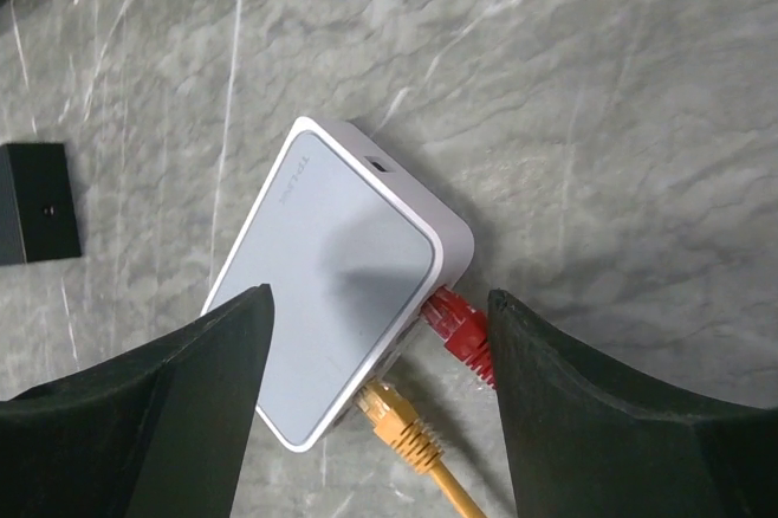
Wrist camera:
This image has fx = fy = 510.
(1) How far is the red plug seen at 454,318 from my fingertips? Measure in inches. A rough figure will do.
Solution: 1 in
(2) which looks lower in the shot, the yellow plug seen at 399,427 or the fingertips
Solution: The yellow plug seen at 399,427
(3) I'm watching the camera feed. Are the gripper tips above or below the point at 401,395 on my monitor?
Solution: Above
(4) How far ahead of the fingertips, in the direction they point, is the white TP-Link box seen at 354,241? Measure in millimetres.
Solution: 16 mm
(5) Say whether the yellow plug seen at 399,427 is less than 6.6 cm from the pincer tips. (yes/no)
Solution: Yes
